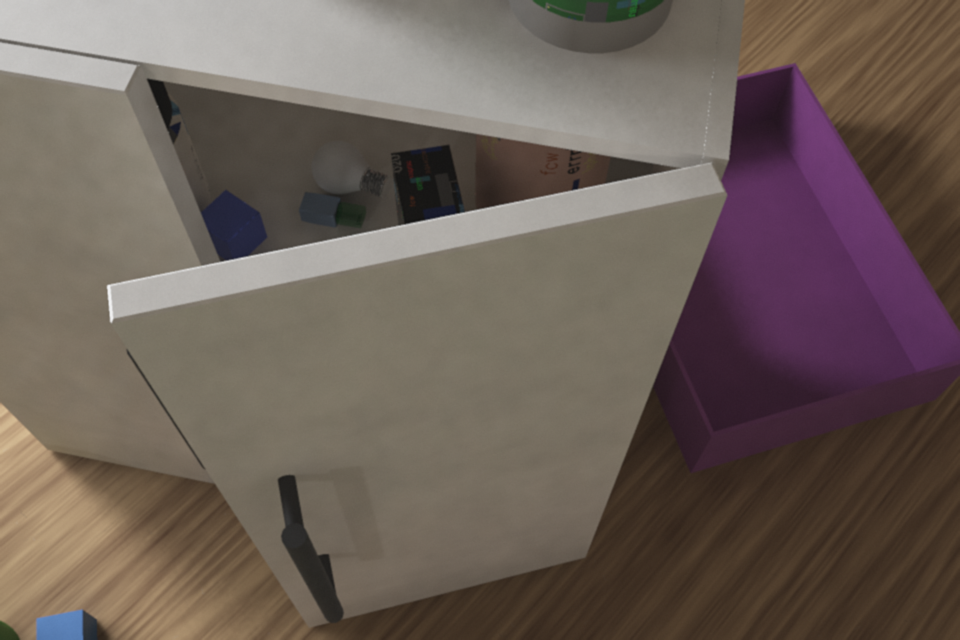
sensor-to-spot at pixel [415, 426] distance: 43 cm.
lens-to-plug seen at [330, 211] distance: 57 cm.
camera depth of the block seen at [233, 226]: 55 cm.
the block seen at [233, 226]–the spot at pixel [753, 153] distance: 52 cm.
